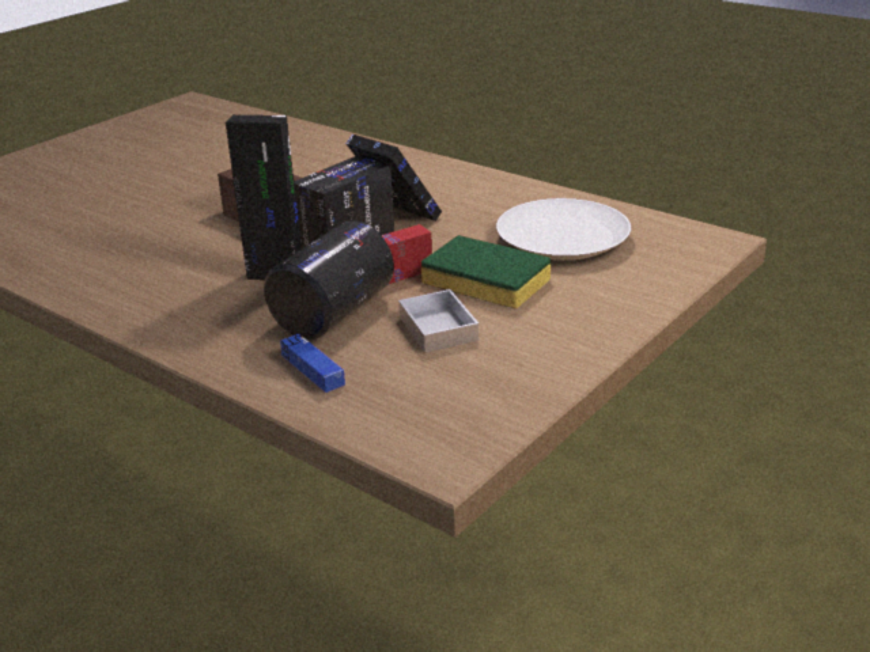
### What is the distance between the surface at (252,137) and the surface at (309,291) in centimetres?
16.9 centimeters

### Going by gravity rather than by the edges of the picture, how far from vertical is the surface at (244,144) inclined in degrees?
0 deg

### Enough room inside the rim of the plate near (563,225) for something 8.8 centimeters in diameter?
Yes

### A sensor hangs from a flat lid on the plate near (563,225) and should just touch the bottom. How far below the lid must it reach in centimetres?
1.3 centimeters

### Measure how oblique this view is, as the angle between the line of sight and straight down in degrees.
60 deg

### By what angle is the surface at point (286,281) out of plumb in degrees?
0 deg

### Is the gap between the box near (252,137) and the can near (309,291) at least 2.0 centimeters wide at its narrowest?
Yes

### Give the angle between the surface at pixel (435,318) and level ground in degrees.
0 deg

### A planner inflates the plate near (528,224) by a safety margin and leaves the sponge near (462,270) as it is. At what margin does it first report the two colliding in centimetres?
1.6 centimeters

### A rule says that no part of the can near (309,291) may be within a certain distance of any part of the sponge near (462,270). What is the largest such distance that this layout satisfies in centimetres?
3.6 centimeters

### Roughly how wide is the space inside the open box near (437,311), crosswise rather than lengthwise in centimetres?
4.7 centimeters

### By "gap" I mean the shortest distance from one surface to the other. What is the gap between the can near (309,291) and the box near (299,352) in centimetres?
1.1 centimeters

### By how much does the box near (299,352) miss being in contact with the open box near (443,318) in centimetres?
8.2 centimeters

